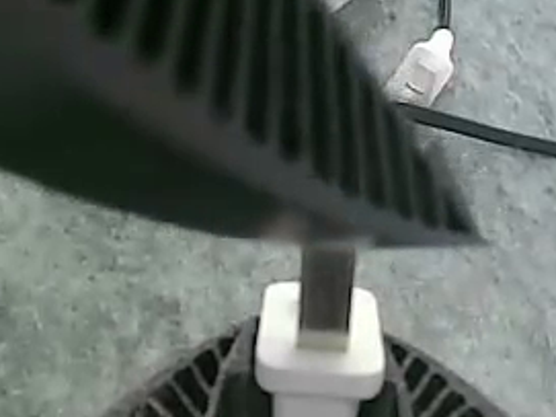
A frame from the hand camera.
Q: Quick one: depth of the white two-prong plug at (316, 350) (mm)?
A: ~108 mm
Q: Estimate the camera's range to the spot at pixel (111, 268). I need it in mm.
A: ~215 mm
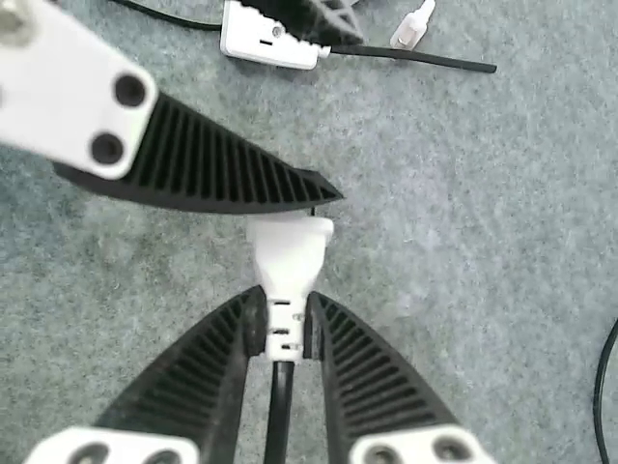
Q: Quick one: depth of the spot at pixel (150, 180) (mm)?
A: ~82 mm
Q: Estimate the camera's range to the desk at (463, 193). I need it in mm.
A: ~286 mm
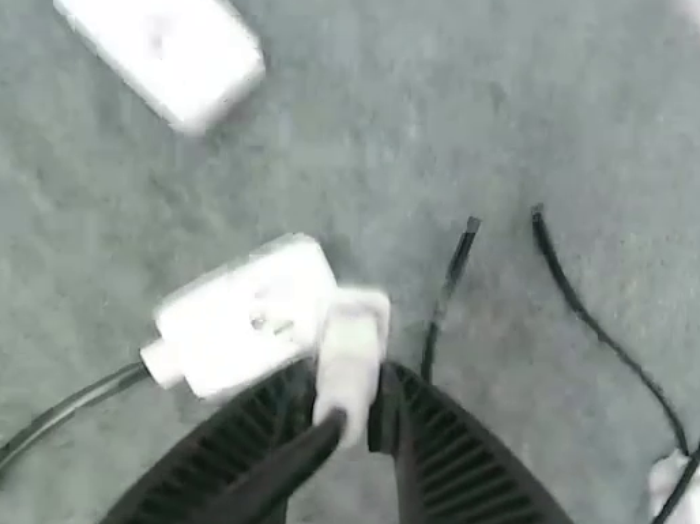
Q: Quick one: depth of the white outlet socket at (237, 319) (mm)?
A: ~185 mm
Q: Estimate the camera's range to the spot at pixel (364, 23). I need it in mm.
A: ~213 mm
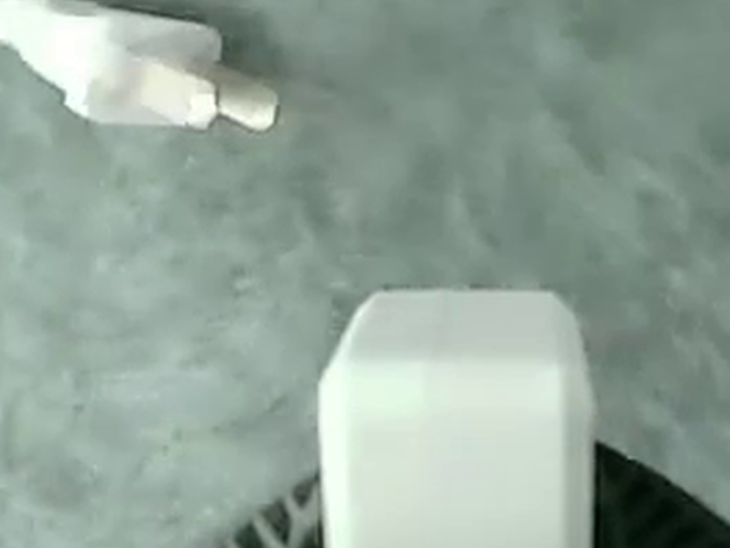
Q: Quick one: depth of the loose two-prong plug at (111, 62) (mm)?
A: ~167 mm
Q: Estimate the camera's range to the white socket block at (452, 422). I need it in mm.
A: ~99 mm
